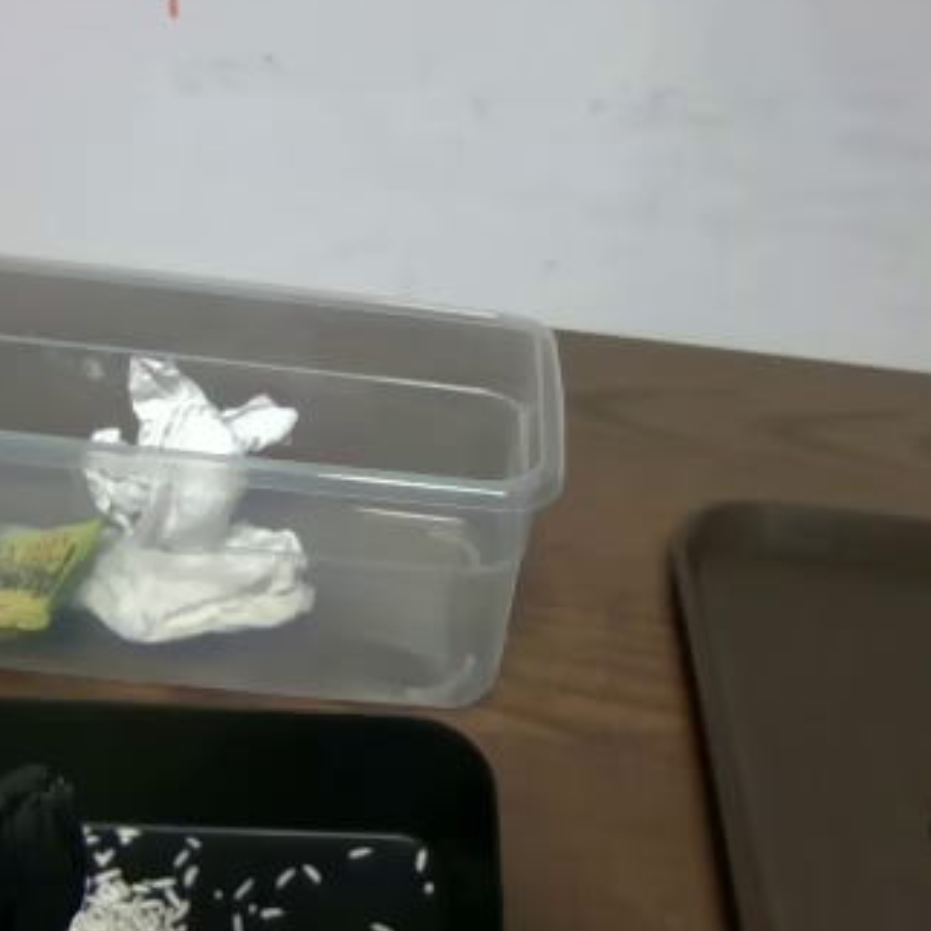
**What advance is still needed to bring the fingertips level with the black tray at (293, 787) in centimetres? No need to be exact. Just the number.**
13

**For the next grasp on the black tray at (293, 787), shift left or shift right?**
left

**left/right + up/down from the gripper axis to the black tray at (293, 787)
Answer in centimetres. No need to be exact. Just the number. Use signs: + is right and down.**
[-6, 13]

